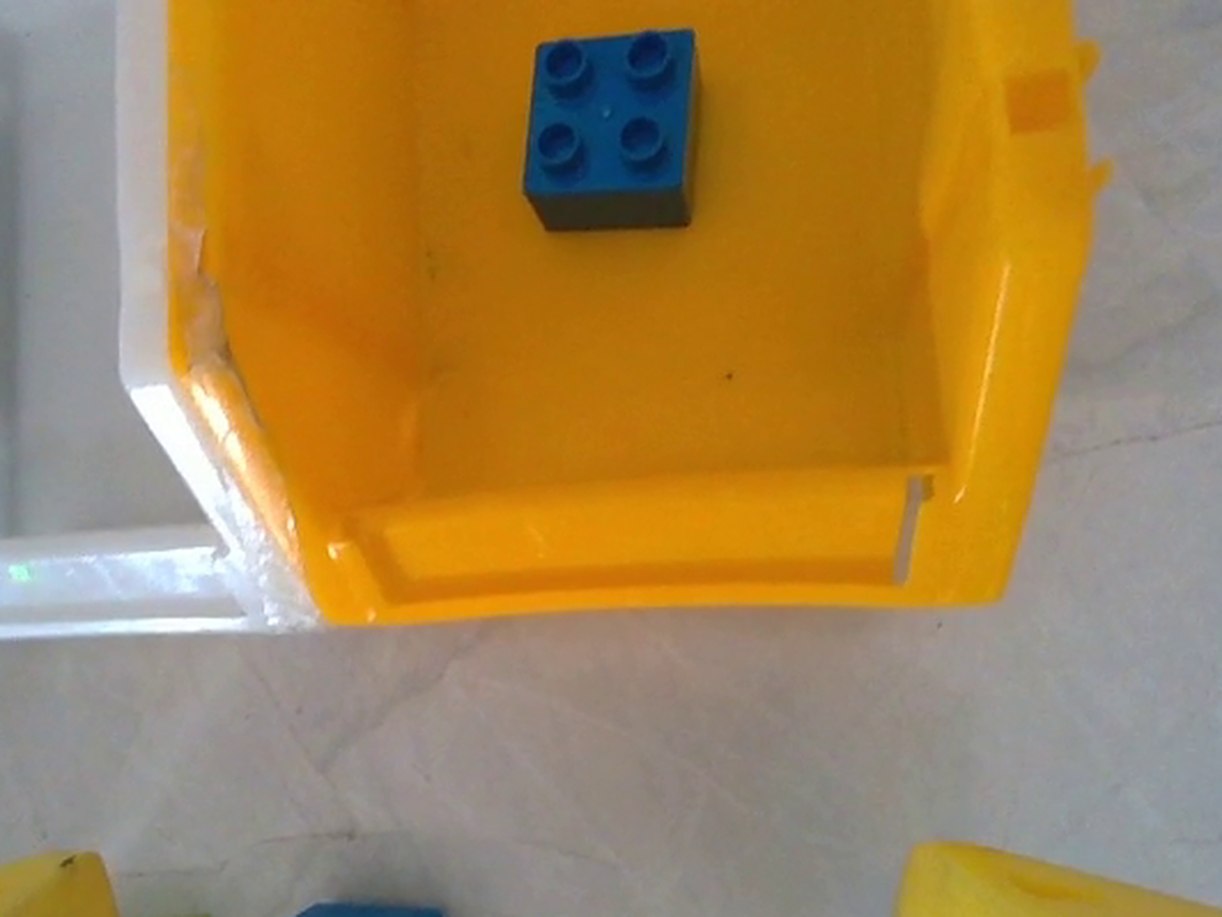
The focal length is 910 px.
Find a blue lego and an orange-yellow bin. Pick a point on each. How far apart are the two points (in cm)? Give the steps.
Blue lego: pixel (614, 109), depth: about 17.4 cm
Orange-yellow bin: pixel (782, 401), depth: about 18.0 cm
Offset in the image plane: about 6.5 cm
Depth offset = 18.0 - 17.4 = 0.6 cm
Total distance = sqrt(offset in the image plane^2 + depth offset^2) = sqrt(6.5^2 + 0.6^2) = 6.5 cm
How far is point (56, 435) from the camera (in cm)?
23.9
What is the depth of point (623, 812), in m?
0.19
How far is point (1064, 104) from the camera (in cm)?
10.1
